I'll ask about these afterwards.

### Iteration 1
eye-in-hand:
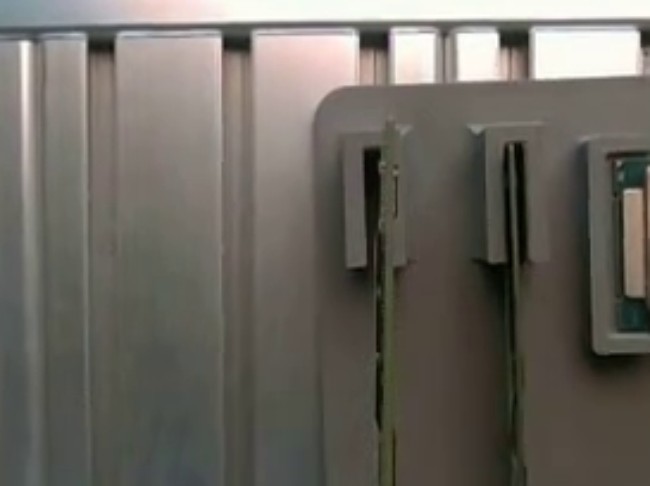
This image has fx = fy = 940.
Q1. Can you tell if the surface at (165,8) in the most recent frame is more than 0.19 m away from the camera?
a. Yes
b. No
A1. a.


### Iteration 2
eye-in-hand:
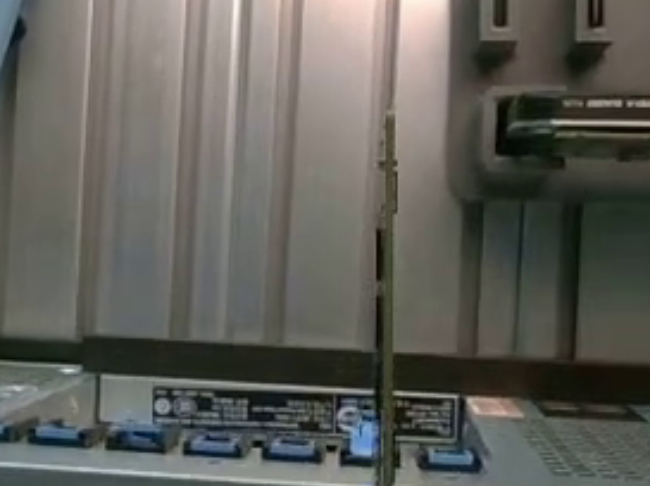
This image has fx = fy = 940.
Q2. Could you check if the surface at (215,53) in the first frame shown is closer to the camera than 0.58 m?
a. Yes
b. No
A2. a.

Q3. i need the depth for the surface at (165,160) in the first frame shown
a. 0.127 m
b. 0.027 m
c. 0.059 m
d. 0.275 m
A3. d.


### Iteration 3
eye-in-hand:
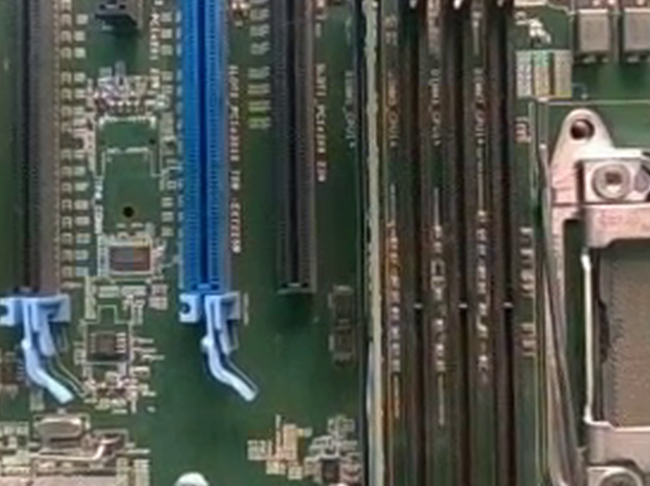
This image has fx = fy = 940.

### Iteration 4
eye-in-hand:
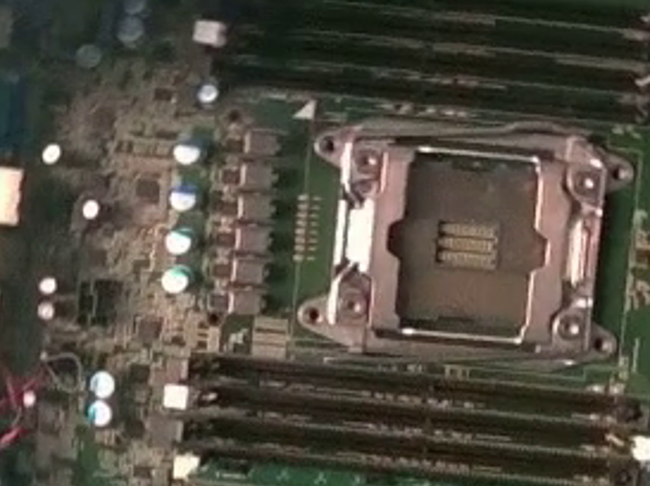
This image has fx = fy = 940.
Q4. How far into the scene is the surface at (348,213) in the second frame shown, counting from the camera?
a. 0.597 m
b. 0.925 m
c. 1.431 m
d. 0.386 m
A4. d.

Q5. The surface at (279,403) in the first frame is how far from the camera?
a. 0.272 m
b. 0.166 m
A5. a.

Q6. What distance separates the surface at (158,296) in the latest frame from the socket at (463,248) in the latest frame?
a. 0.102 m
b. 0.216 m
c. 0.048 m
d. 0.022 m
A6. a.

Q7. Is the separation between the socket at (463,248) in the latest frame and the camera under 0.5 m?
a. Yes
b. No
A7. a.

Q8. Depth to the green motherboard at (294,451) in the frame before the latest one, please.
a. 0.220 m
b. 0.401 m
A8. a.

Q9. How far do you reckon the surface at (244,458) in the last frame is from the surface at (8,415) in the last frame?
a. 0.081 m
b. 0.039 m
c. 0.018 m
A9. a.

